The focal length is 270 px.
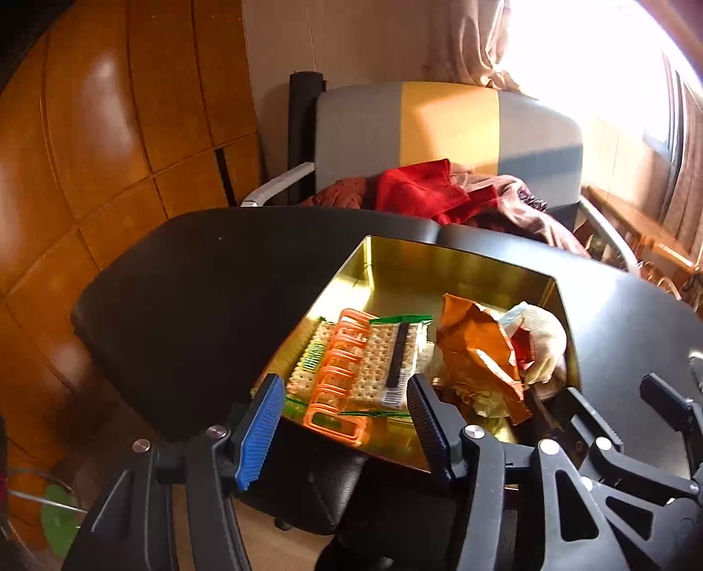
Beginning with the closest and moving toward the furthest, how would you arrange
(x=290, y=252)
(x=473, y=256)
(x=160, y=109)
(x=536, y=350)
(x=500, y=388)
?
(x=500, y=388) → (x=536, y=350) → (x=473, y=256) → (x=290, y=252) → (x=160, y=109)

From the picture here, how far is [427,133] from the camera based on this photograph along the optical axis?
2.714ft

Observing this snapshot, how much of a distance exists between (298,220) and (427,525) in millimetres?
586

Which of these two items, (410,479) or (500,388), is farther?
(410,479)

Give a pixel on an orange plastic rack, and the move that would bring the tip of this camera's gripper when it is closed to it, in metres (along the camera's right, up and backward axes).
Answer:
(338, 377), offset (-0.006, -0.024, -0.089)

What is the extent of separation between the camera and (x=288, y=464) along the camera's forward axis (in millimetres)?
210

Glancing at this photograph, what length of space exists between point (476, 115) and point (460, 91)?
11.4 cm

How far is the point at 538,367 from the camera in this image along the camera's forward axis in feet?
0.589

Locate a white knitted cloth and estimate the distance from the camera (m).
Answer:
(545,343), 0.181 m

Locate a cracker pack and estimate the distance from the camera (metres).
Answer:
[377,364], 0.212 metres

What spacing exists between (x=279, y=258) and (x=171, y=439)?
0.339 meters

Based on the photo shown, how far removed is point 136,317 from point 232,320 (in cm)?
23.1

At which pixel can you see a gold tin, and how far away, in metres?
(444, 263), 0.347 metres

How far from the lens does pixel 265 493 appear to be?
18.9 cm

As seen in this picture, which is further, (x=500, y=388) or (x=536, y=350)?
(x=536, y=350)

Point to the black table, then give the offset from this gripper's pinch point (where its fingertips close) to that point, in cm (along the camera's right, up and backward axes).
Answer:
(197, 286), offset (-26.5, 7.1, -30.1)

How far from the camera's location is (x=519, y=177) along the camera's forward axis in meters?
0.763

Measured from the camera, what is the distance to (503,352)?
0.171 m

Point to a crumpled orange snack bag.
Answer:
(475,346)

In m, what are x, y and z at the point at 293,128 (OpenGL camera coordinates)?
(-0.248, 0.840, -1.060)

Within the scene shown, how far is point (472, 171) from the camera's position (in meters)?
0.816

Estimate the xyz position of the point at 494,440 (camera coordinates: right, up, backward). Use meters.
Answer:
(0.047, -0.042, -0.068)

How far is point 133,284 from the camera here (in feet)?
1.562
